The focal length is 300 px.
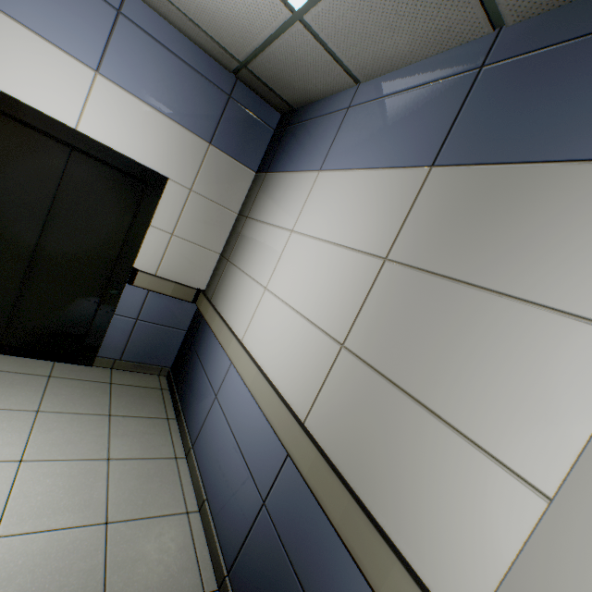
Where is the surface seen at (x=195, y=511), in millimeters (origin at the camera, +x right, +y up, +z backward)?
(-716, -1534, -2111)

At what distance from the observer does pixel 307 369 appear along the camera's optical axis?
5.63 ft

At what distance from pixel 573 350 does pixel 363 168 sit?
1437mm

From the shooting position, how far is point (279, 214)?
2.57 meters

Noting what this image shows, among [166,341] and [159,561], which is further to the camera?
[166,341]

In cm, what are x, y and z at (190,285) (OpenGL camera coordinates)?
(-121, 12, -337)

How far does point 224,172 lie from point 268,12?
1464 millimetres

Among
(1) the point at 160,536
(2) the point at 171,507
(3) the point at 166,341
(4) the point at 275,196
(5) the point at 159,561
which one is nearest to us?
(5) the point at 159,561

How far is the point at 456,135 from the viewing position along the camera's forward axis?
55.3 inches

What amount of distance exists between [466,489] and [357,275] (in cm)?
102

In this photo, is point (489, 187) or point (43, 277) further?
point (43, 277)

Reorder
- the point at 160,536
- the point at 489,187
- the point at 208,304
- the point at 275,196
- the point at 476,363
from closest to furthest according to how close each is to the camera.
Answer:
the point at 476,363, the point at 489,187, the point at 160,536, the point at 275,196, the point at 208,304

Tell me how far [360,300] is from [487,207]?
2.23 feet

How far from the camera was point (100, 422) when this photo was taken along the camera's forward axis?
2.48 metres

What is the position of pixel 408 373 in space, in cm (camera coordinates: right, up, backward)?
(47, -32, -124)

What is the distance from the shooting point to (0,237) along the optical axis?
2.55 meters

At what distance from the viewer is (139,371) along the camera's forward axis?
339 centimetres

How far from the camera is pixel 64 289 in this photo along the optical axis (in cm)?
290

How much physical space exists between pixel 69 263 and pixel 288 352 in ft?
7.97

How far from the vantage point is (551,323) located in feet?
3.03

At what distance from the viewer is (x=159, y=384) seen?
336 cm

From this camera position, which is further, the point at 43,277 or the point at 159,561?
the point at 43,277

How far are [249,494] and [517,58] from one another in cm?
259
